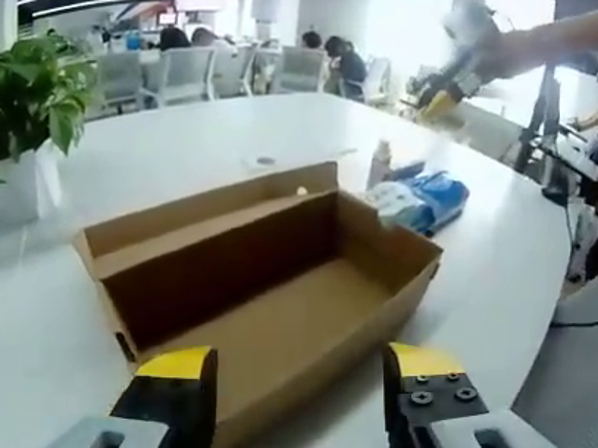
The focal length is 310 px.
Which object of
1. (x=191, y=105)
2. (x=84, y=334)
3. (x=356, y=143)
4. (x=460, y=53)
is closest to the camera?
(x=84, y=334)

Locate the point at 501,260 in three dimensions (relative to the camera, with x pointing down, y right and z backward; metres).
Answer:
(0.062, 0.337, -0.436)

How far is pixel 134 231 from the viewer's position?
367 millimetres

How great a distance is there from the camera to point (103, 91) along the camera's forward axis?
2.37m

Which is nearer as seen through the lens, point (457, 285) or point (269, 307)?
point (269, 307)

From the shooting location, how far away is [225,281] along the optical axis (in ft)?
1.05

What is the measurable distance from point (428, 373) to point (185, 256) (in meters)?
0.24

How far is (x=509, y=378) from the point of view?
10.16 inches

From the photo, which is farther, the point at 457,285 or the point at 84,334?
the point at 457,285

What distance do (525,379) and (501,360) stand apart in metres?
0.04

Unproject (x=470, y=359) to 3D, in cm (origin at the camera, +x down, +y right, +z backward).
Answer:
(15.0, 19.1, -28.4)

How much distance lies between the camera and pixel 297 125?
0.89 metres

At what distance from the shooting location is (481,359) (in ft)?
0.93

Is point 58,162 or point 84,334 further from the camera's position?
point 58,162

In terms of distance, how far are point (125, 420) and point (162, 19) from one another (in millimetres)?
6887

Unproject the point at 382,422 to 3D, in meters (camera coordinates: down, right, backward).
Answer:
(0.176, 0.075, -0.229)

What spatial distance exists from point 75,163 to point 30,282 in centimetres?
39.2

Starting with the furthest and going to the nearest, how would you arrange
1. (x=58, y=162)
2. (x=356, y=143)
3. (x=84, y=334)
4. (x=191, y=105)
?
(x=191, y=105) > (x=356, y=143) > (x=58, y=162) > (x=84, y=334)

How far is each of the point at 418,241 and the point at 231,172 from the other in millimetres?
396

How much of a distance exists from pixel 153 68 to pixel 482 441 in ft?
10.02

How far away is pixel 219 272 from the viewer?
30.8 centimetres

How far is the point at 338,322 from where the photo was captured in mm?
319

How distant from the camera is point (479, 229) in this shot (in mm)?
509
